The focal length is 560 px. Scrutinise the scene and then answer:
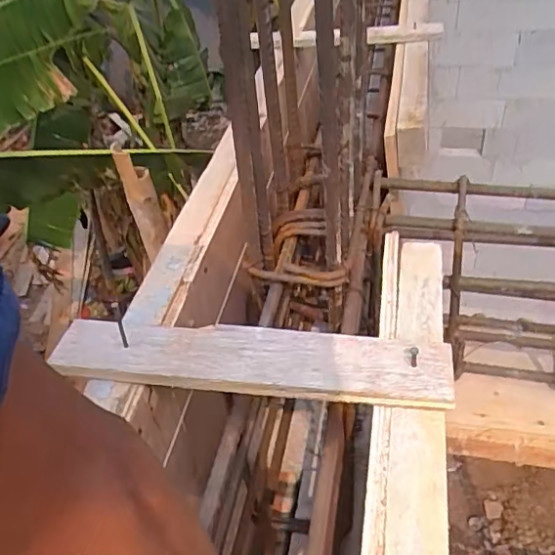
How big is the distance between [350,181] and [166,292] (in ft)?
0.666

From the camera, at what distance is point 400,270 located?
0.475 meters

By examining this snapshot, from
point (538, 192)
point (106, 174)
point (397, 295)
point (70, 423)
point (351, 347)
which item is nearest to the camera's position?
point (70, 423)

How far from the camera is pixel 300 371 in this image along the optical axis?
392 mm

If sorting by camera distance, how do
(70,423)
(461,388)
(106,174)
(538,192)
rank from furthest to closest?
(106,174)
(461,388)
(538,192)
(70,423)

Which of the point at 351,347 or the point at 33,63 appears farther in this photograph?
the point at 33,63

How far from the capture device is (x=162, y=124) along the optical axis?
8.828 ft

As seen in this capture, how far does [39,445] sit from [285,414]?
54.0 centimetres

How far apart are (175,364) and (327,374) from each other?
111mm

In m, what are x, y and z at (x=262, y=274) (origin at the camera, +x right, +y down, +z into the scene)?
(-0.015, -0.003, 0.545)

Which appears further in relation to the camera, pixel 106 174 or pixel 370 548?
pixel 106 174

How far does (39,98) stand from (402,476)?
2.649 m

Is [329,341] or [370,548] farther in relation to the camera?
[329,341]

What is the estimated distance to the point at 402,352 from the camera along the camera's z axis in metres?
0.392

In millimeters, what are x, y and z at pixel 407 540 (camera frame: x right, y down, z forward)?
(73, 147, 313)

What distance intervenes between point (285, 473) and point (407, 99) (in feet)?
1.616

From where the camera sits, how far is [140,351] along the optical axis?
16.79 inches

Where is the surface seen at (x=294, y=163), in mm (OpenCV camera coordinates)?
(22, -145, 715)

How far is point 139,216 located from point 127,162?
0.133 meters

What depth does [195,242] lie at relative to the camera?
0.538 metres

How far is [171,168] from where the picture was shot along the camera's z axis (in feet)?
5.986

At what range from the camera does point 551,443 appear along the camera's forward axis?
0.673 meters

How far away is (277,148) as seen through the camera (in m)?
0.610
